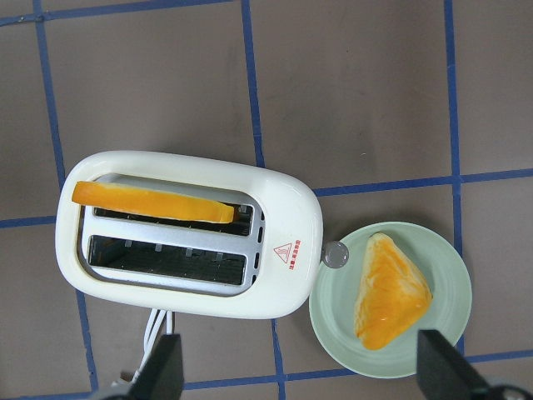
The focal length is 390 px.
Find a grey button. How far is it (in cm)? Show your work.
Position in the image: (336, 255)
Opposite edges: (335, 241), (335, 268)
Span in the image = 268 − 241 = 27 px
True span ≈ 2.4 cm
Depth = focal length × true span ÷ span in the image = 390 × 2.4 ÷ 27 = 34.7 cm
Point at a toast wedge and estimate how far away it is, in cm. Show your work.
Position in the image: (390, 292)
Opposite edges: (385, 346), (402, 252)
Span in the image = √((402 − 385)² + (346 − 252)²) = 96 px
True span ≈ 11.6 cm
Depth = focal length × true span ÷ span in the image = 390 × 11.6 ÷ 96 = 47.1 cm
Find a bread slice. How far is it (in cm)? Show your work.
Position in the image: (154, 202)
Opposite edges: (152, 217), (156, 191)
Span in the image = √((156 − 152)² + (217 − 191)²) = 26 px
True span ≈ 1.6 cm
Depth = focal length × true span ÷ span in the image = 390 × 1.6 ÷ 26 = 24.0 cm
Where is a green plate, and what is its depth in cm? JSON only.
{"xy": [334, 324], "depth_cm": 49.2}
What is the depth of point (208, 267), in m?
0.35
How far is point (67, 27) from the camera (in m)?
0.45
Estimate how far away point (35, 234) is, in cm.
48.6
